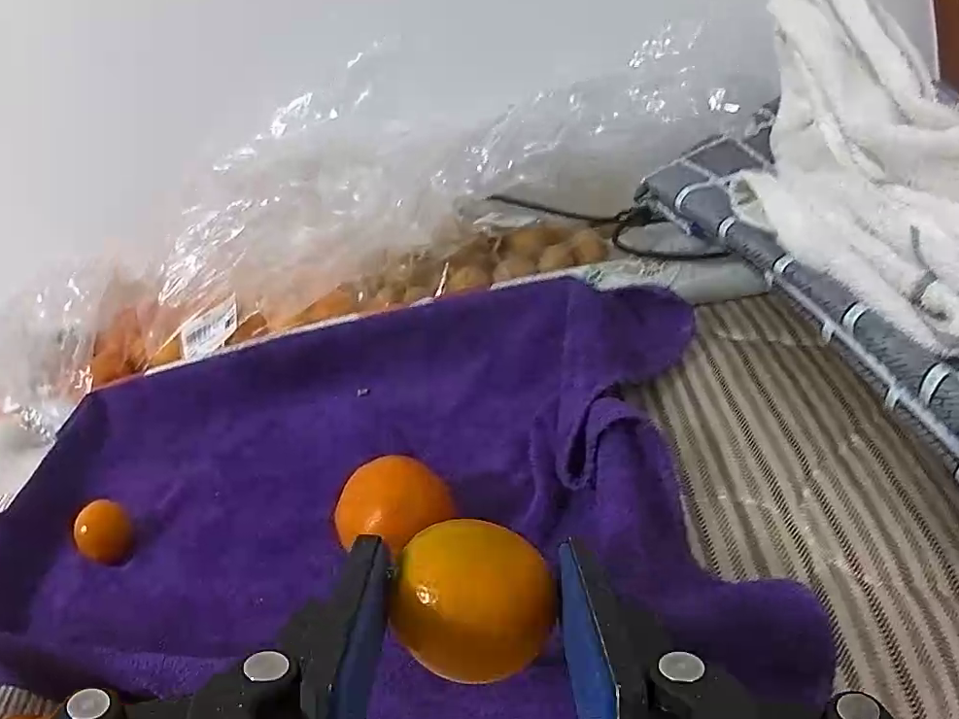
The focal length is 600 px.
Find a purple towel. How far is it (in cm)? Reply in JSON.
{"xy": [286, 438], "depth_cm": 30.0}
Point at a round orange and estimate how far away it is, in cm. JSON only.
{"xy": [477, 609], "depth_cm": 10.2}
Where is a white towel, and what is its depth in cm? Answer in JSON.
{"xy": [948, 206], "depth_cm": 16.7}
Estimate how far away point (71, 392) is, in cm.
37.6
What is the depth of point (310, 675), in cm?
7.6
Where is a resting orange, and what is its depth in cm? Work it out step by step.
Pixel: (389, 493)
Endpoints: (340, 542), (433, 472)
Span in the image = √((433 − 340)² + (542 − 472)²) = 116 px
Actual span ≈ 4.0 cm
Distance from the camera = focal length × actual span ÷ span in the image = 600 × 4.0 ÷ 116 = 20.7 cm
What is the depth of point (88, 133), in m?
0.393
